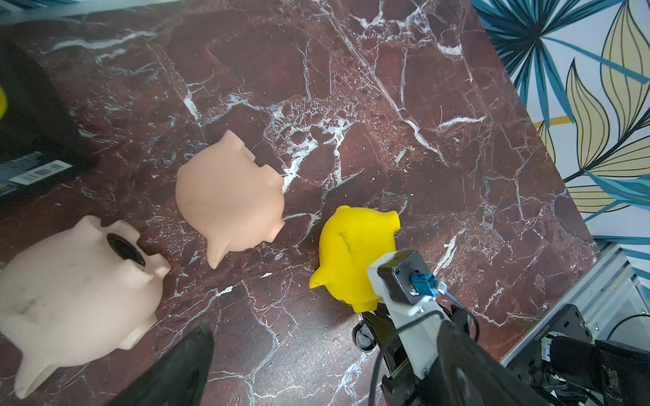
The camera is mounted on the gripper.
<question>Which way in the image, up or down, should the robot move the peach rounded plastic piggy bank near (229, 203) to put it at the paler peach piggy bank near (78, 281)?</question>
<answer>down</answer>
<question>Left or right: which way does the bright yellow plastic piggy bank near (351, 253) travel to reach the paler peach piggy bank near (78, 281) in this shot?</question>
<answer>left</answer>
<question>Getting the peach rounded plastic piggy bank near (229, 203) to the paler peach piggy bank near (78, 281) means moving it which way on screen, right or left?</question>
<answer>left</answer>
